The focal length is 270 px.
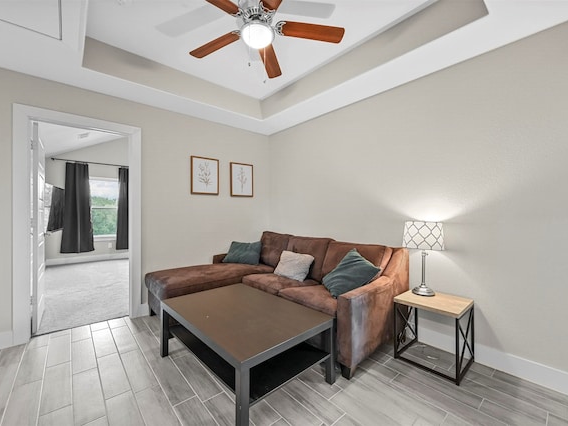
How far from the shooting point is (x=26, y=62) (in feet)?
7.66

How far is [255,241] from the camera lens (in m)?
4.49

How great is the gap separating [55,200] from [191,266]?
4533 millimetres

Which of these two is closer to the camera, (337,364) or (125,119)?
(337,364)

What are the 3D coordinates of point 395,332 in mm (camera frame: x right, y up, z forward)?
(969, -1040, 2317)

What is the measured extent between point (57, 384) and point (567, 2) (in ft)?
14.2

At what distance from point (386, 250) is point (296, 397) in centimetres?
157

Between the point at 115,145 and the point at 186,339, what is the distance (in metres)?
6.65

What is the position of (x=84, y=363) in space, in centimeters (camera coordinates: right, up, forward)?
(-164, -124, 216)

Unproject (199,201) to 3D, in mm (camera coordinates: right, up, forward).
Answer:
(-1212, 163, 3791)

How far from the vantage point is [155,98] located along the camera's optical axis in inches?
123

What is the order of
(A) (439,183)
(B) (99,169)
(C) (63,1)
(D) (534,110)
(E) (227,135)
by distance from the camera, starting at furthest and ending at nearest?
(B) (99,169) → (E) (227,135) → (A) (439,183) → (D) (534,110) → (C) (63,1)

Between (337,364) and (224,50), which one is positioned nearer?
(337,364)

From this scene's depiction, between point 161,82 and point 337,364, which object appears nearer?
point 337,364

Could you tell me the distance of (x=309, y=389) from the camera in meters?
1.88

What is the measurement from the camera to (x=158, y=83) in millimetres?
2917

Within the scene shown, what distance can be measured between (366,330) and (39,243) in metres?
3.40

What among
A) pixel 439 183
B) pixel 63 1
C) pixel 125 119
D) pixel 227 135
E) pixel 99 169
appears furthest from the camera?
pixel 99 169

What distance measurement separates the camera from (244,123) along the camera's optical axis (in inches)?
157

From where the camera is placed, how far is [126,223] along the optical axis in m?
7.11

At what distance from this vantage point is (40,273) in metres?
2.93

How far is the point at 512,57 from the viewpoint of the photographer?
6.95ft

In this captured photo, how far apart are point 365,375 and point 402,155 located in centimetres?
211
